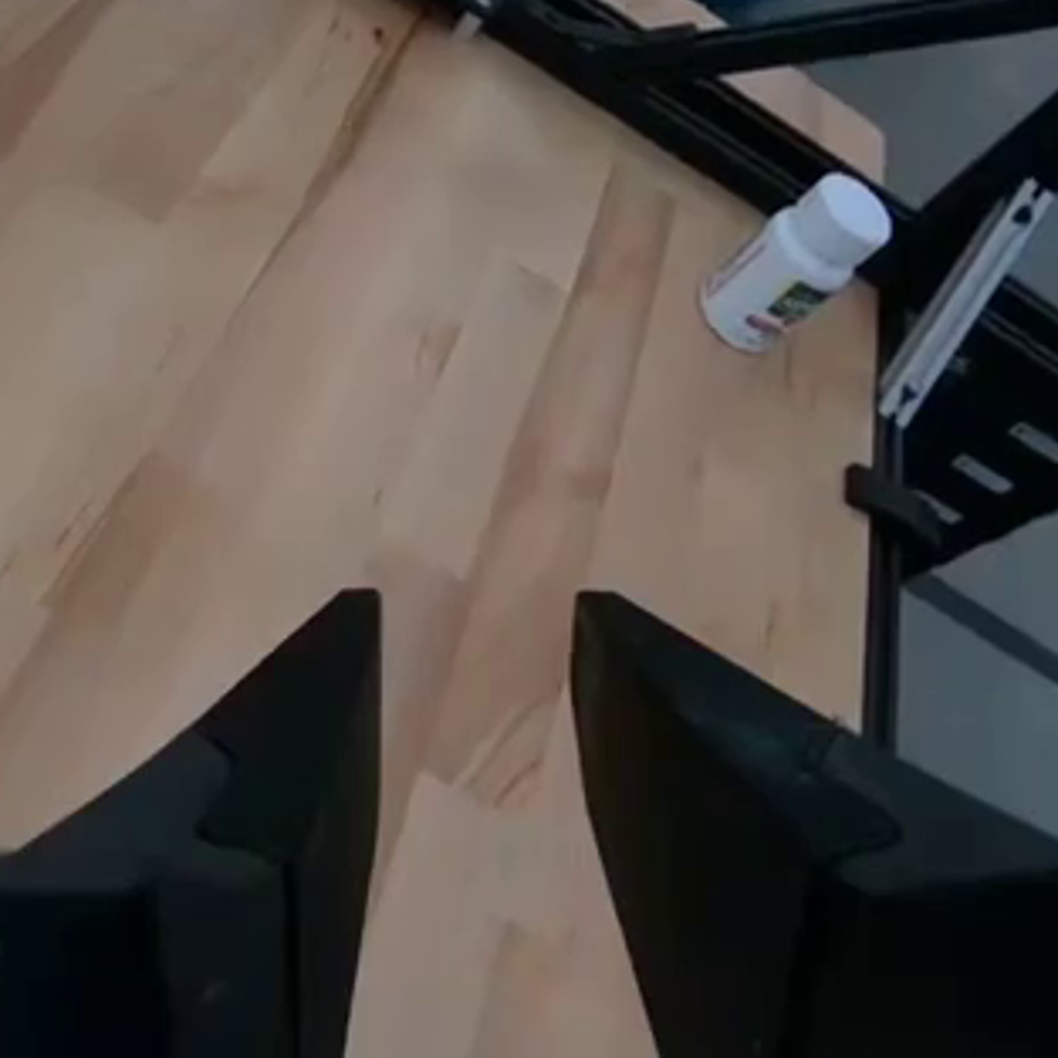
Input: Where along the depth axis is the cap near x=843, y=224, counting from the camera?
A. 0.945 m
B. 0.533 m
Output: B
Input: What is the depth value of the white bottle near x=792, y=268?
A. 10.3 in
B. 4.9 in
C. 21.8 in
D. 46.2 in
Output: C
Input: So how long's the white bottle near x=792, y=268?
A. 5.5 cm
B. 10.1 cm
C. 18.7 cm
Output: B
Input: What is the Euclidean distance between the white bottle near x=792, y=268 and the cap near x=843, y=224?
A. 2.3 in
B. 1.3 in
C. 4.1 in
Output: B
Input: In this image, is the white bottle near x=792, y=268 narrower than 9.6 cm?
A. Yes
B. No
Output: A
